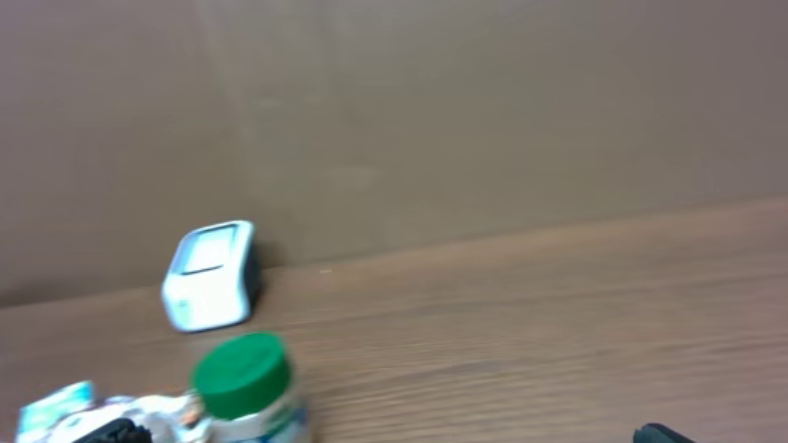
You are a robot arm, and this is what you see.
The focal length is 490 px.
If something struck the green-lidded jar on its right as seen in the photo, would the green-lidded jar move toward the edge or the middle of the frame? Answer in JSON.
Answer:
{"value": "the edge"}
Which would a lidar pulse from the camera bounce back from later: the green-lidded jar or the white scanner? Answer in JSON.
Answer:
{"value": "the white scanner"}
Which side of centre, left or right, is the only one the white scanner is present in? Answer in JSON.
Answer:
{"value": "left"}
